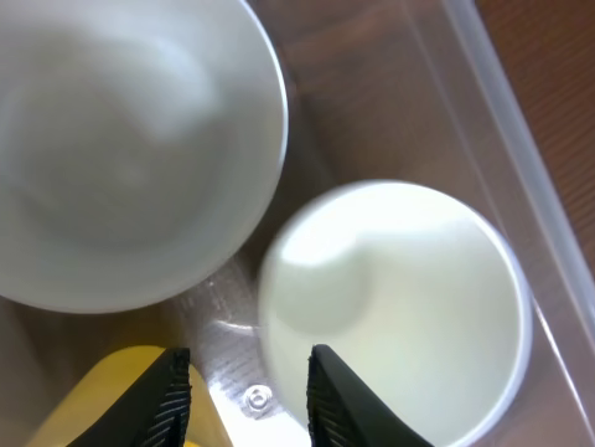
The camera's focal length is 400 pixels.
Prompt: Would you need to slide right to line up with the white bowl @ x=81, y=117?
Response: Nope.

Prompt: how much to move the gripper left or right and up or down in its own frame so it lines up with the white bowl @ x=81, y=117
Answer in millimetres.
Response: 67 mm to the left, then 38 mm up.

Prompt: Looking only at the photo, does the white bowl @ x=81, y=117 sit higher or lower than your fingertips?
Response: Higher.

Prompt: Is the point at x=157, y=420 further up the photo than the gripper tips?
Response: Nope.

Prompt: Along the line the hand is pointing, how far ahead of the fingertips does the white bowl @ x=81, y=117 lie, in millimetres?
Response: 103 mm.

